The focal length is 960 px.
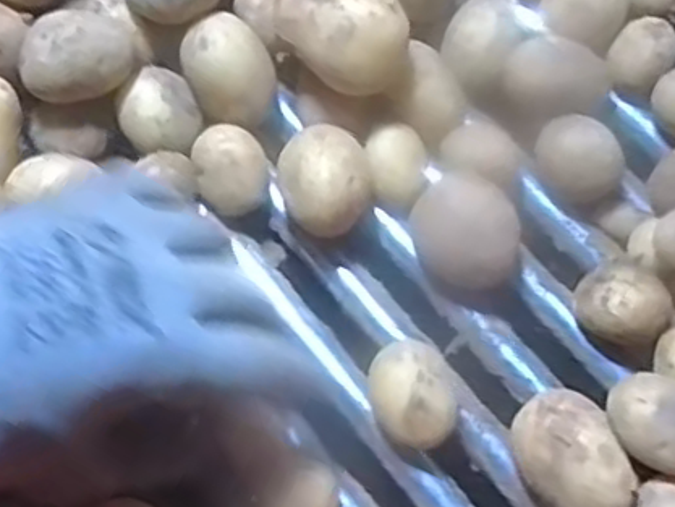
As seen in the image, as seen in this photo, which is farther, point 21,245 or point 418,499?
point 418,499

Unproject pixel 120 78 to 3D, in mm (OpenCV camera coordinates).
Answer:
(-95, -76, 412)

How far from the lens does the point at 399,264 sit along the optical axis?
429 mm

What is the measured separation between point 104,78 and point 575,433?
24.0 cm

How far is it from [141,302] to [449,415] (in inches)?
5.58

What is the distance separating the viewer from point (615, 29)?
444mm

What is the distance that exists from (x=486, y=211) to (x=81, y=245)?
16.6cm

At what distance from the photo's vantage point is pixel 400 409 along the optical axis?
1.230 feet

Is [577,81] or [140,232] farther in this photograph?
[577,81]

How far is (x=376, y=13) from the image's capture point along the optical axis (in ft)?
1.274

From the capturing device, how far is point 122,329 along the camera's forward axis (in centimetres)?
28.6

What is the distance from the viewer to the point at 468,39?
43.1 cm

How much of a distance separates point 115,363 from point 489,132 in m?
0.212

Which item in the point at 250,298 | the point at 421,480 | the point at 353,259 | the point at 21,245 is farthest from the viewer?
the point at 353,259

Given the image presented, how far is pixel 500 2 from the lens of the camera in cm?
43.4

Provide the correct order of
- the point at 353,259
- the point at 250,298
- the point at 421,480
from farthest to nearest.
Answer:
the point at 353,259, the point at 421,480, the point at 250,298

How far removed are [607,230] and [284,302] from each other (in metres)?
0.147

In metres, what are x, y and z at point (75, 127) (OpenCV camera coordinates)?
(-0.116, -0.056, 0.418)

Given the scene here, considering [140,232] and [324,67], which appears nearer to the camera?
[140,232]

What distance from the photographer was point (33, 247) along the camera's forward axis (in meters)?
0.289

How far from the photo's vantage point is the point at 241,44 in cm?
42.3

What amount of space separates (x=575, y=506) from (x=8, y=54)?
301mm

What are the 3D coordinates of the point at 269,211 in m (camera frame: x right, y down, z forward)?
(-0.031, -0.019, 0.439)
